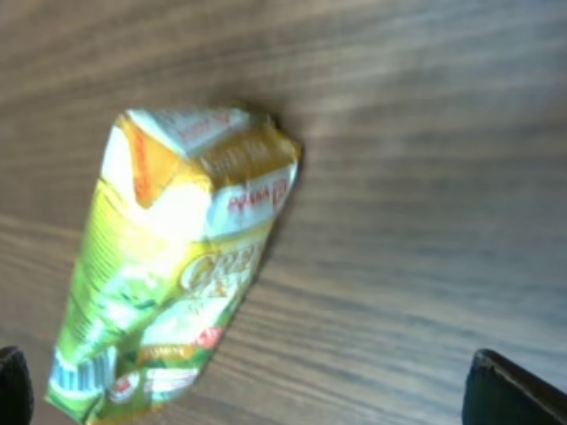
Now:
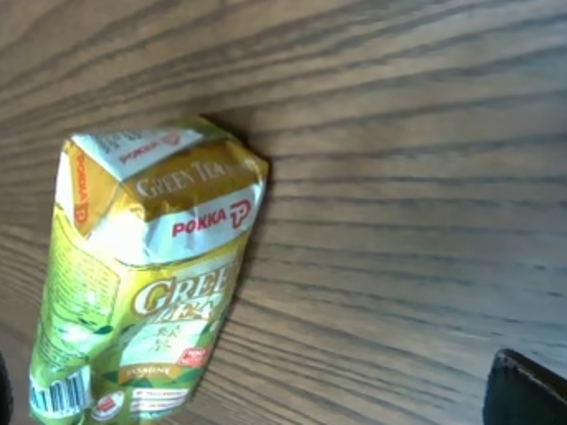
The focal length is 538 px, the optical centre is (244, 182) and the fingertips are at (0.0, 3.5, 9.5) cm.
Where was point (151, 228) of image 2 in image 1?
[212, 200]
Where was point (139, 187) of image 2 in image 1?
[203, 160]
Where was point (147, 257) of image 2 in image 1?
[204, 229]
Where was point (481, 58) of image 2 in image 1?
[517, 51]
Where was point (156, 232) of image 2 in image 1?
[215, 204]
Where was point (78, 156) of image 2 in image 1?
[134, 130]
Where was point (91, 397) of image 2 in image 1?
[114, 377]
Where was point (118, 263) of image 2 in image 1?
[173, 236]
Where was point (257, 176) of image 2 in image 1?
[292, 156]
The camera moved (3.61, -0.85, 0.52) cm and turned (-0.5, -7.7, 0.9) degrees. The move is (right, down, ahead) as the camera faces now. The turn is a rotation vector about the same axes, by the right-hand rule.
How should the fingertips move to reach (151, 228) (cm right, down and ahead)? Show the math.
In image 1: (212, 200)
Lens distortion: small
With the camera's turn undone = (212, 200) rotated by (0.5, 7.7, -0.9) degrees = (285, 195)
Shift in x = 285 - 151 = 134 px
Pixels from centre = 285 - 244 = 41 px
Depth = (focal length · move right - pixels from centre · move ahead) / shift = (538 · 3.61 - 41 · 0.52) / 134 = (1942.18 - 21.32) / 134 = 1920.86 / 134 = 14.3 cm
Right of the camera = (x - centre x) · depth / focal length = (151 - 244) · 14.3 / 538 = -2.5 cm
Down from the camera = (y - centre y) · depth / focal length = (228 - 182) · 14.3 / 538 = 1.2 cm
Offset = (right, down, depth) - fingertips = (-2.5, 1.2, 14.3) - (0.0, 3.5, 9.5) = (-2.5, -2.3, 4.8) cm
Between the fingers? no
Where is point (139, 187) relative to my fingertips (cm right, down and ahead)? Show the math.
In image 1: (203, 160)
Lens distortion: small
With the camera's turn undone = (203, 160) rotated by (0.5, 7.7, -0.9) degrees = (275, 155)
Shift in x = 275 - 139 = 136 px
Pixels from centre = 275 - 244 = 31 px
Depth = (focal length · move right - pixels from centre · move ahead) / shift = (538 · 3.61 - 31 · 0.52) / 136 = (1942.18 - 16.12) / 136 = 1926.06 / 136 = 14.2 cm
Right of the camera = (x - centre x) · depth / focal length = (139 - 244) · 14.2 / 538 = -2.8 cm
Down from the camera = (y - centre y) · depth / focal length = (187 - 182) · 14.2 / 538 = 0.1 cm
Offset = (right, down, depth) - fingertips = (-2.8, 0.1, 14.2) - (0.0, 3.5, 9.5) = (-2.8, -3.4, 4.7) cm
Between the fingers? no
